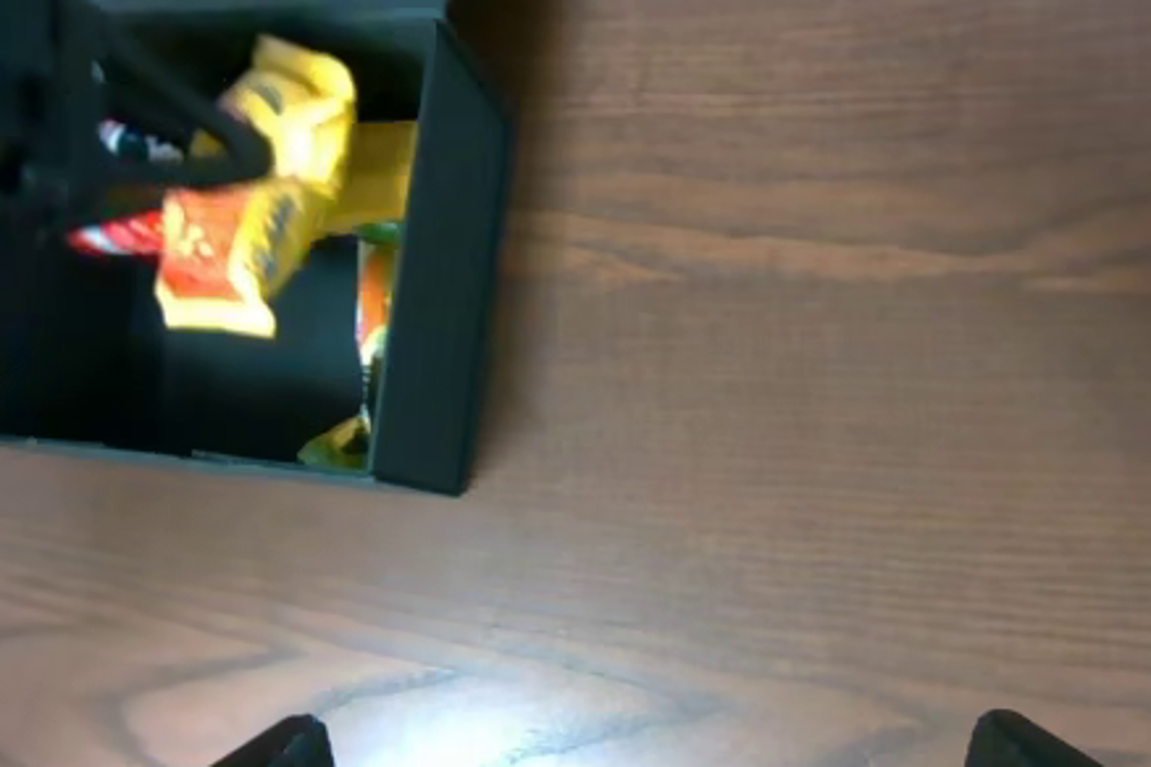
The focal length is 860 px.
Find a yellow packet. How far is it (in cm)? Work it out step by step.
Pixel: (240, 232)
Edge pixels: (190, 328), (322, 56)
Span in pixels = √((322 - 190)² + (328 - 56)²) = 302 px
Real span ≈ 11.9 cm
Distance = focal length · real span / span in pixels = 860 · 11.9 / 302 = 33.9 cm
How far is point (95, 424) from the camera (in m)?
0.414
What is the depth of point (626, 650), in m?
0.361
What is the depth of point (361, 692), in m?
0.382
